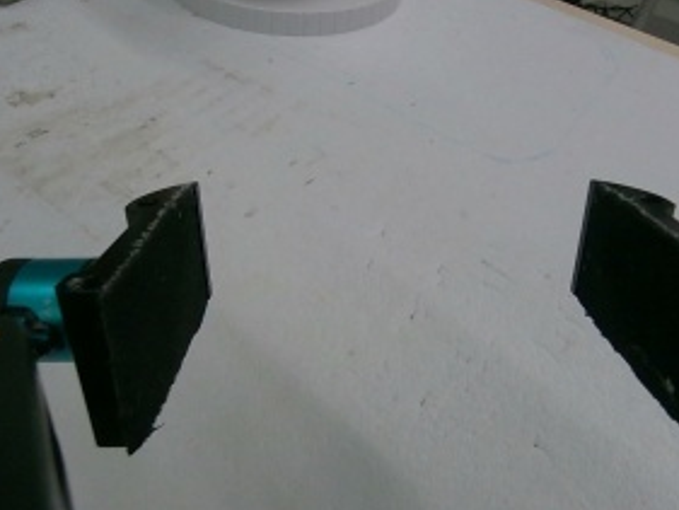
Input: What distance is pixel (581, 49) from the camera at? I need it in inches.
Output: approx. 13.5 in
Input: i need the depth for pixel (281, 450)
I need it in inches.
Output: approx. 6.1 in
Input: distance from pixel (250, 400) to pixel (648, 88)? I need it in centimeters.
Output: approx. 30.7 cm
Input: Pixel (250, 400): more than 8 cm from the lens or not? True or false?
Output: true
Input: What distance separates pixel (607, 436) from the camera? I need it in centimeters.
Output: approx. 16.8 cm
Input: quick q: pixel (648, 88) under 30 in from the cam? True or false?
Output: true
